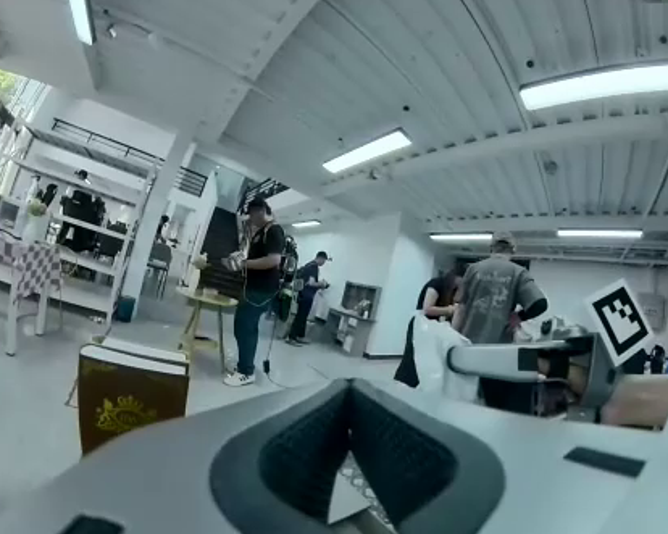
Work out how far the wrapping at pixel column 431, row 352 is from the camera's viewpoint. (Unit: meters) 0.209 m
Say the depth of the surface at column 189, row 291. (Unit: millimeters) 1932 mm
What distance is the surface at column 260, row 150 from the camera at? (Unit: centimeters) 350.6 cm
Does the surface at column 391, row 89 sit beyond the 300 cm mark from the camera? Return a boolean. false
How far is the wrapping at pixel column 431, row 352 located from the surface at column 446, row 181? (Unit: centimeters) 349.2 cm
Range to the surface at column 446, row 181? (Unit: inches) 122.0 in
